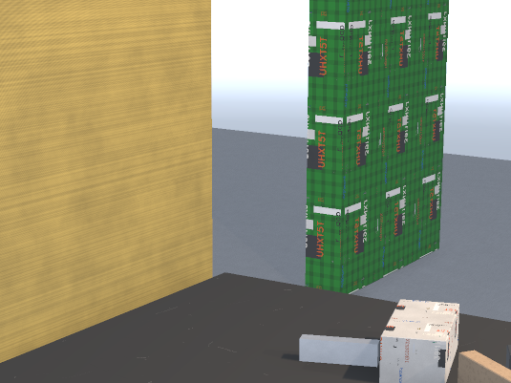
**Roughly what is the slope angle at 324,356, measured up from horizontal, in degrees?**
About 90 deg

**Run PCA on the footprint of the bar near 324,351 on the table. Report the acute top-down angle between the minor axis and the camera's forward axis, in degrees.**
About 14 deg

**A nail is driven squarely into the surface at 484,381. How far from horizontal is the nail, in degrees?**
About 0 deg

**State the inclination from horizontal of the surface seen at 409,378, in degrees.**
About 90 deg

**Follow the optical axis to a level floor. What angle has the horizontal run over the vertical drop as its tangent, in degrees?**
About 78 deg

